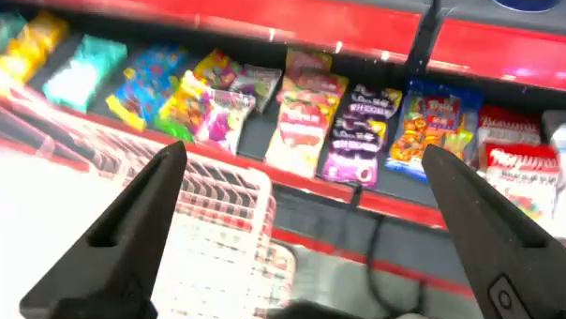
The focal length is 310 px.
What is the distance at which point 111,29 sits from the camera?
0.984 meters

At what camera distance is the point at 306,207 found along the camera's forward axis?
3.482 ft

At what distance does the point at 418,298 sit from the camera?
1.031 metres

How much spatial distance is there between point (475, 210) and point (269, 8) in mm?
275

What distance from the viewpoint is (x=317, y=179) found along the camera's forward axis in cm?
67.2

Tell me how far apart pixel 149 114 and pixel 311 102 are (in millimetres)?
470

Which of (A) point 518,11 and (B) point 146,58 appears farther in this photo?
(B) point 146,58

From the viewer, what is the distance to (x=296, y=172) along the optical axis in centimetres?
67.8

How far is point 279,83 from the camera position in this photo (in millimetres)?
821

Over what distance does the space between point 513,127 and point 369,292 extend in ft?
2.205

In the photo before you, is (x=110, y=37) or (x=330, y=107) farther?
(x=110, y=37)

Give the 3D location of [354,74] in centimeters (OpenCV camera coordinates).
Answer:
(17.6, -20.7, 75.3)

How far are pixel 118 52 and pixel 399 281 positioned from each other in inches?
45.98

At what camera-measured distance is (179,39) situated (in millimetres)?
922

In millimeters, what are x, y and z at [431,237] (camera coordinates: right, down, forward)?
(489, 257, 998)

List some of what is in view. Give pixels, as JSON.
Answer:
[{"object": "white wire cart", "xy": [222, 232]}]

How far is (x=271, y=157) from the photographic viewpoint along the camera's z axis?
0.701m

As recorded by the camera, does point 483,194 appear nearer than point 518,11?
Yes
